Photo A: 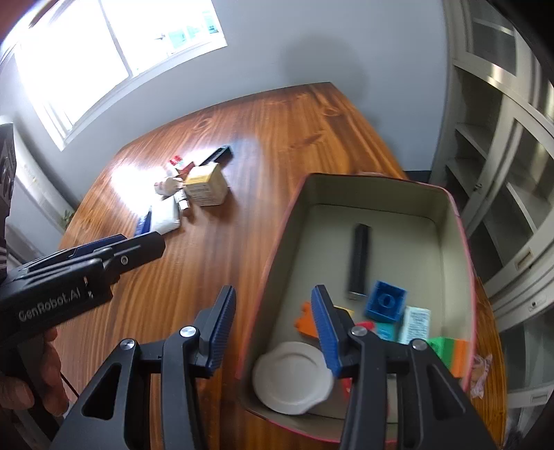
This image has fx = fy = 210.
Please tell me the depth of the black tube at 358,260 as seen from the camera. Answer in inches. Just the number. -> 8.0
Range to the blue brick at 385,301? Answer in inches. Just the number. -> 6.7
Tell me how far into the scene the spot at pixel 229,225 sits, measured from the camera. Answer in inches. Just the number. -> 11.6
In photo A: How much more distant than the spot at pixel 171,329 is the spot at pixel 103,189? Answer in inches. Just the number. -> 12.6
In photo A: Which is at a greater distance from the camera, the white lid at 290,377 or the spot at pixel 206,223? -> spot at pixel 206,223
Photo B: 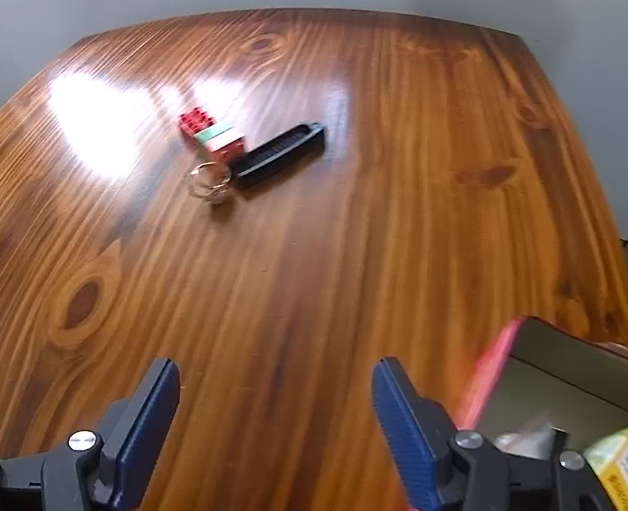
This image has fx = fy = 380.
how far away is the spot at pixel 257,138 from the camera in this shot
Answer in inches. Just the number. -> 14.5
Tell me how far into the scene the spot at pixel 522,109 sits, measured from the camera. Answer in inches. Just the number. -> 15.6
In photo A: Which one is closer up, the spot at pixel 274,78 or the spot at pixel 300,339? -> spot at pixel 300,339
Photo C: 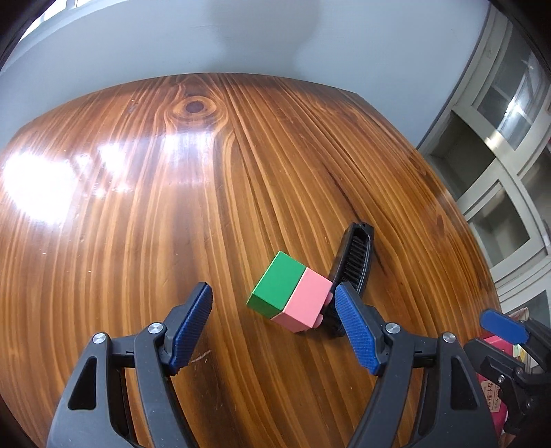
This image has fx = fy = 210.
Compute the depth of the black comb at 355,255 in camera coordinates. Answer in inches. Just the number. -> 6.1
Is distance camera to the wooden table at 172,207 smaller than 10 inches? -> Yep.
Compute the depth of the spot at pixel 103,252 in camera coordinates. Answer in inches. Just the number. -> 4.9
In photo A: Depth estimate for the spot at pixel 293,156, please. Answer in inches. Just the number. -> 14.0
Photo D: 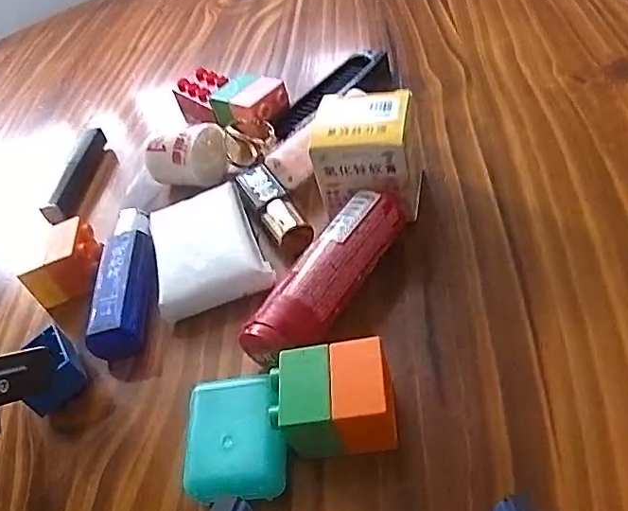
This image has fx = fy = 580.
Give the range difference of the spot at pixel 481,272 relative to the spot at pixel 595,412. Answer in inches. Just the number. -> 2.3
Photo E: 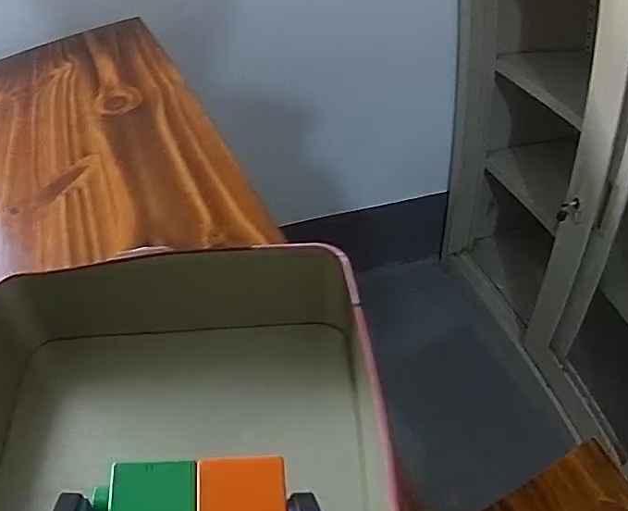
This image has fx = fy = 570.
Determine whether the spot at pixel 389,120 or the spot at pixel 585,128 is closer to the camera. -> spot at pixel 585,128
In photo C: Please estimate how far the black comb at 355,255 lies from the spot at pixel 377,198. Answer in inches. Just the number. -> 4.3
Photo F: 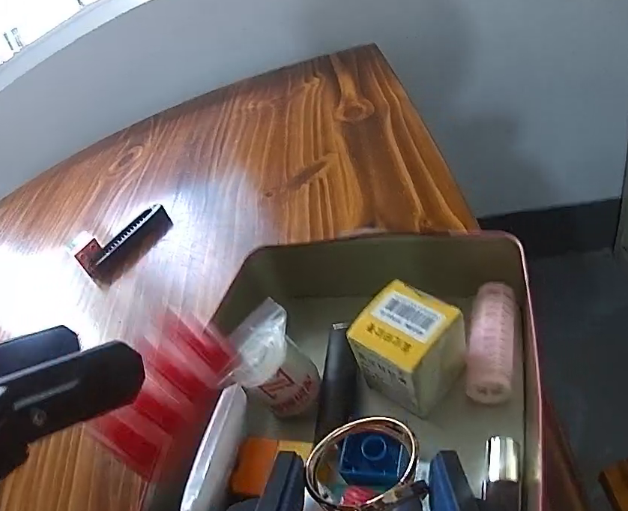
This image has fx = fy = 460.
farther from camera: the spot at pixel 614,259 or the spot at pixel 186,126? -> spot at pixel 614,259
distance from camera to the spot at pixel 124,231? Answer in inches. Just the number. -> 19.4
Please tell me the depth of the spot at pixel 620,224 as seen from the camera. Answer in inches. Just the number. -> 44.4
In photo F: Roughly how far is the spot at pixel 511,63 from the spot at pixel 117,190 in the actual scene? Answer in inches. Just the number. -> 31.7
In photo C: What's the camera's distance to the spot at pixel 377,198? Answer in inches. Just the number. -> 8.9
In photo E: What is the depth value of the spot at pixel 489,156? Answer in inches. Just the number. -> 49.5
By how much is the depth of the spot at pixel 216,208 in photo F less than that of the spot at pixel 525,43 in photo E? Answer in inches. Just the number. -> 24.8
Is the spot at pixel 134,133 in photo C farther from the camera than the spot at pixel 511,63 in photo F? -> Nope.
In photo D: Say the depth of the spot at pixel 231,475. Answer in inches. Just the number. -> 7.9
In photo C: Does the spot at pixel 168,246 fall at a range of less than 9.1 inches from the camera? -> Yep.
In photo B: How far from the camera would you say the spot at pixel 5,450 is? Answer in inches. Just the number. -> 7.4
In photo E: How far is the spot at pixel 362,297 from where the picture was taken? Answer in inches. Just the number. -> 53.5
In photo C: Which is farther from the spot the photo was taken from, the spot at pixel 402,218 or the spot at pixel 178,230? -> spot at pixel 402,218
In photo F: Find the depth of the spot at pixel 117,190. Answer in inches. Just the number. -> 24.9
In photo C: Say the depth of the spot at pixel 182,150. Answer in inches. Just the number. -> 7.8
